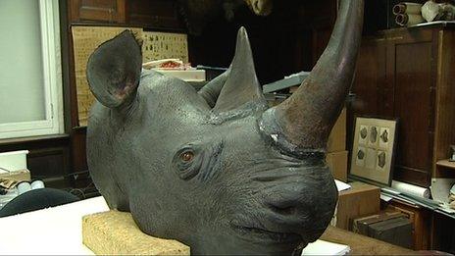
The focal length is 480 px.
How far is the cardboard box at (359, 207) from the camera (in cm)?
285.5
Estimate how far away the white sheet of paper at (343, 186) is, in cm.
191.4
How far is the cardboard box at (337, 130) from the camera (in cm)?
309.0
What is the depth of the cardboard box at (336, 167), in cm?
307.8
